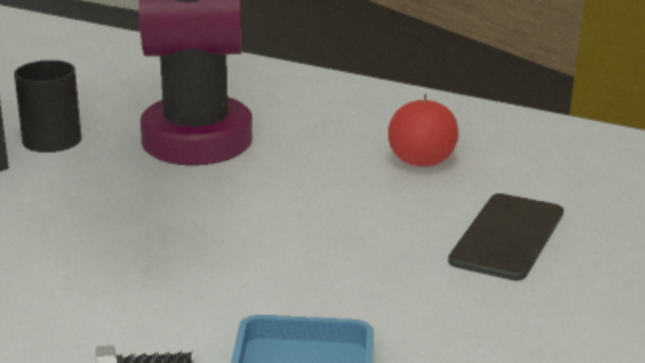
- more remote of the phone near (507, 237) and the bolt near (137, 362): the phone
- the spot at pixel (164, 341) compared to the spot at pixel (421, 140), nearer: the spot at pixel (164, 341)
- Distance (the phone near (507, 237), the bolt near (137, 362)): 37.2 cm
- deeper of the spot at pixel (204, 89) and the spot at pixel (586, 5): the spot at pixel (586, 5)
